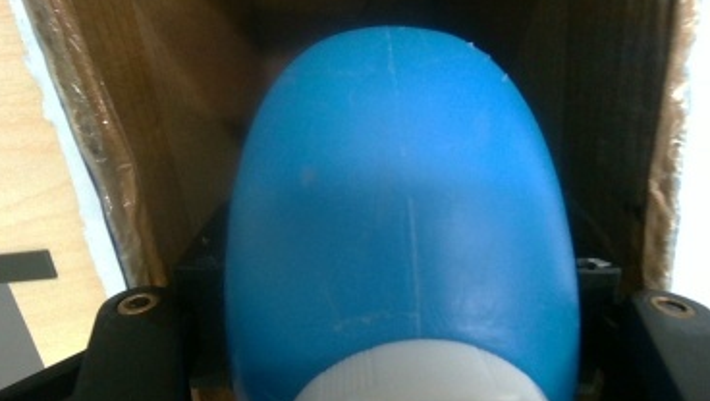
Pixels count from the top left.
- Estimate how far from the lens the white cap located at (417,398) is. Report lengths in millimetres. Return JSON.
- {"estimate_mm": 52}
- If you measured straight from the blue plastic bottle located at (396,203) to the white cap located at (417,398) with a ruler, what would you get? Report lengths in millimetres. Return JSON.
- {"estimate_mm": 28}
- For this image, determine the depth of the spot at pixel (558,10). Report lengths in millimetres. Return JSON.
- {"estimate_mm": 91}
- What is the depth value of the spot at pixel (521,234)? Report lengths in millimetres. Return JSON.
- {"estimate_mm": 69}
